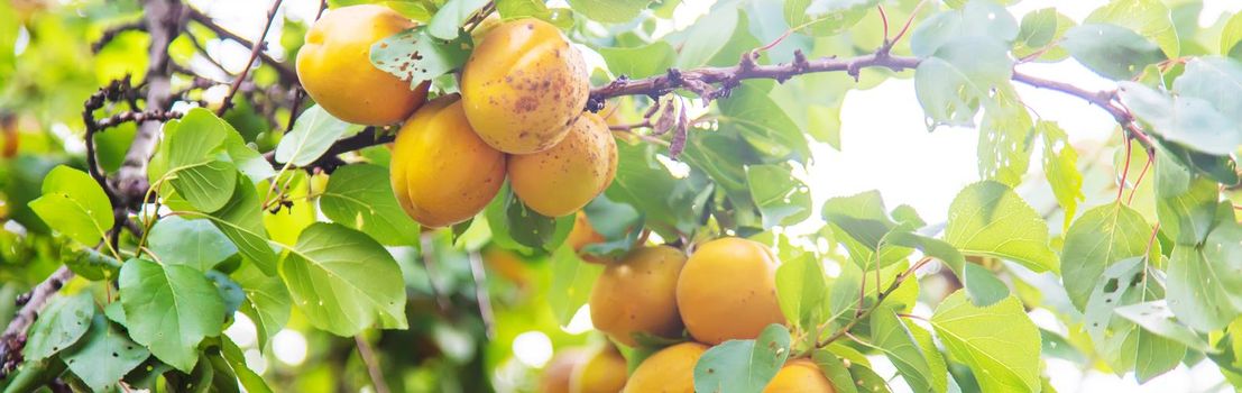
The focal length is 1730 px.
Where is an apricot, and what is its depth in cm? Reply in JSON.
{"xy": [524, 85], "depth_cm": 57.0}
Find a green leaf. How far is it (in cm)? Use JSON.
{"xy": [345, 280], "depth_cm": 64.4}
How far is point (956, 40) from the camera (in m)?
0.596
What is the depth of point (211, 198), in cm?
61.0
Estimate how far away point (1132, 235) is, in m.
0.625
